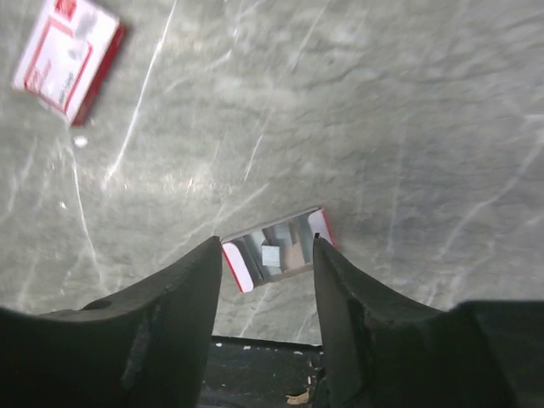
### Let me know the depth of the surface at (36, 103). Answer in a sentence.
In camera coordinates, the surface at (36, 103) has a depth of 20.2 cm.

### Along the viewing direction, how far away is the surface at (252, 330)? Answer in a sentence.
In camera coordinates, the surface at (252, 330) has a depth of 24.3 cm.

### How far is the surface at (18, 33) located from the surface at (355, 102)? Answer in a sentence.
The real-world distance between the surface at (18, 33) and the surface at (355, 102) is approximately 20.0 cm.

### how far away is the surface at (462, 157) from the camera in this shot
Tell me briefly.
The depth of the surface at (462, 157) is 20.4 cm.

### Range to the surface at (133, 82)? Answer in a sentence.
From the lens, the surface at (133, 82) is about 19.7 cm away.

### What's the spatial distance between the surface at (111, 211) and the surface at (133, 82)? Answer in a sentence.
The surface at (111, 211) and the surface at (133, 82) are 8.4 cm apart.

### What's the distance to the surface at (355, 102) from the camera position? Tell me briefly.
The surface at (355, 102) is at a depth of 19.7 cm.

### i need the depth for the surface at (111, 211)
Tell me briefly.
The scene depth at the surface at (111, 211) is 22.0 cm.

